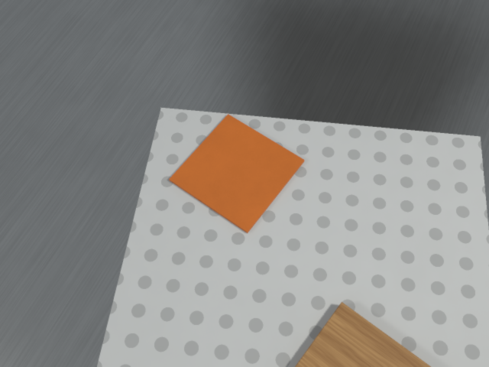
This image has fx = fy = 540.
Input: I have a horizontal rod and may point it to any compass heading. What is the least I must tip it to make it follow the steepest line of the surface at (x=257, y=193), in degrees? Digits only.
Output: 0
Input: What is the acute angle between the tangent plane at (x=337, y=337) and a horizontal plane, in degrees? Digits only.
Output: 0
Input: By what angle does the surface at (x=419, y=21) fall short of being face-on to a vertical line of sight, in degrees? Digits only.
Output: 0
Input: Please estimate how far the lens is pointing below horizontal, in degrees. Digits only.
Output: 62
